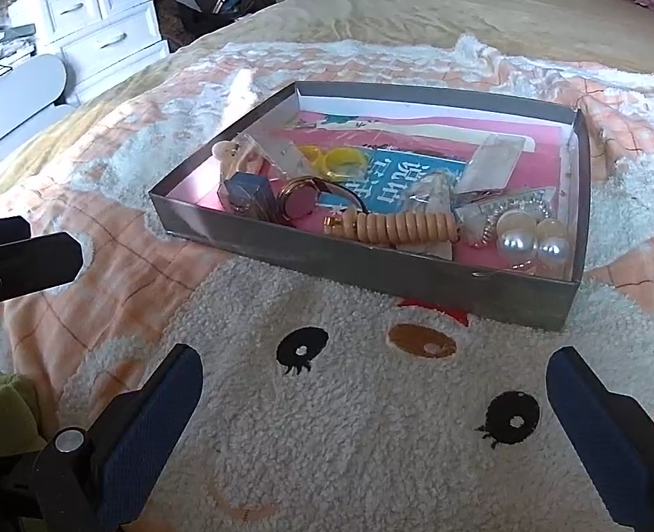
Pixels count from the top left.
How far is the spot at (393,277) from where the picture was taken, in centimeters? About 23.8 cm
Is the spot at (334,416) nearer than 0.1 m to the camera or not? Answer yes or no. No
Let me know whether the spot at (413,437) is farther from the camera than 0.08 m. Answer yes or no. Yes
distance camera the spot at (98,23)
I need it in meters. About 1.259 m
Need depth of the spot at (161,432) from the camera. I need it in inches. About 3.3 in
